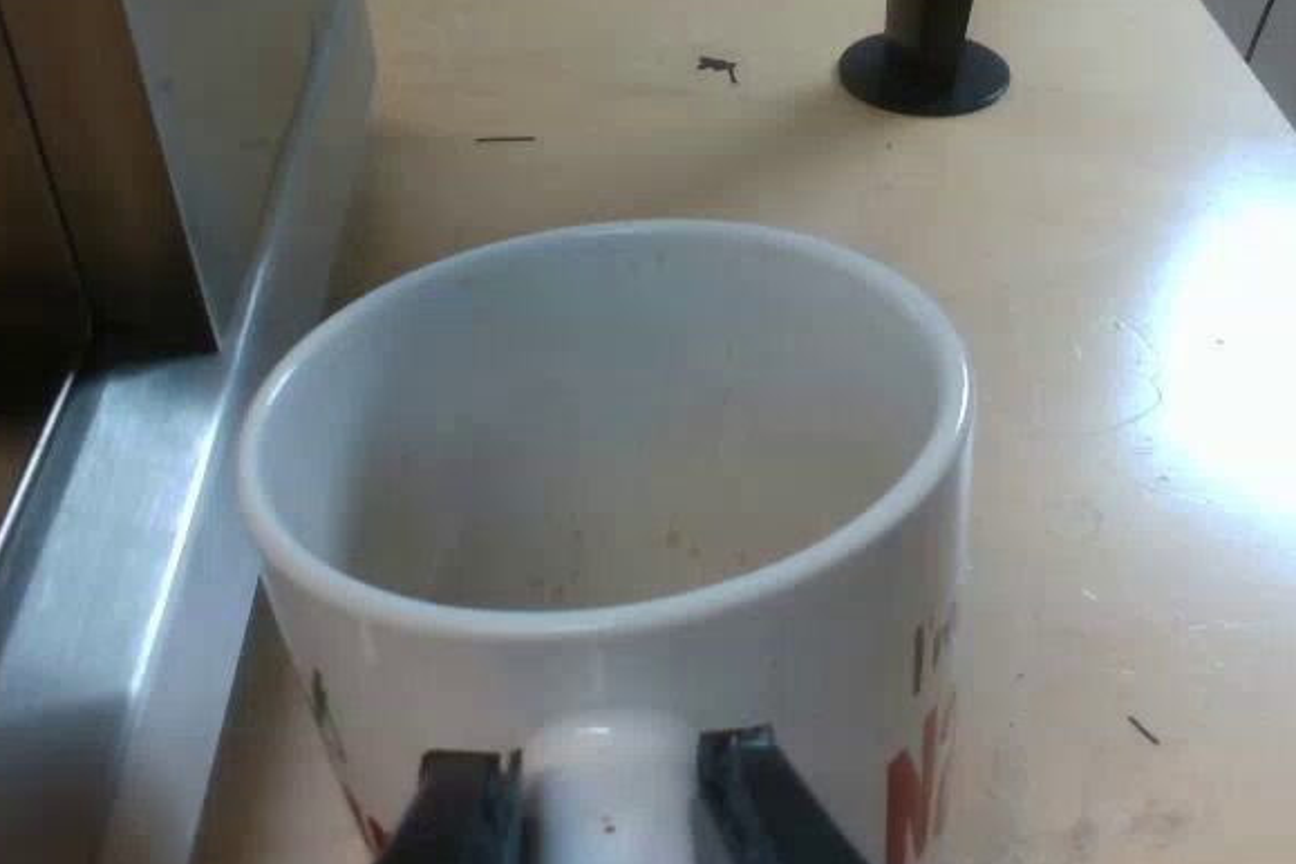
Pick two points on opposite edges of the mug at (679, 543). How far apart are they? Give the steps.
Actual span ≈ 8.1 cm
Opposite edges: (244, 514), (961, 563)
Span in pixels = √((961 − 244)² + (563 − 514)²) = 719 px
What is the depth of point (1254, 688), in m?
0.248
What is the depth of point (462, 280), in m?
0.181
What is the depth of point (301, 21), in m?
0.303
